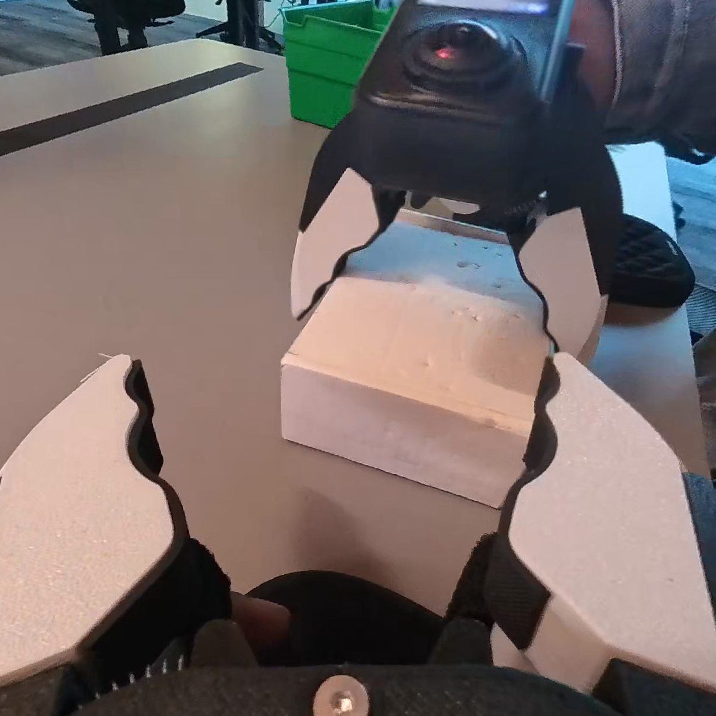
Calculate the distance from the closed white mailer box near x=417, y=353 to the green bin near x=331, y=60.
=> Estimated: 439 millimetres.
Would you say the green bin near x=331, y=60 is behind the grey table near x=26, y=305, depth-wise, from the camera's view? Return a boolean.
=> True
The spot at pixel x=364, y=6: how much farther than the closed white mailer box near x=417, y=353?
=> 435 millimetres.
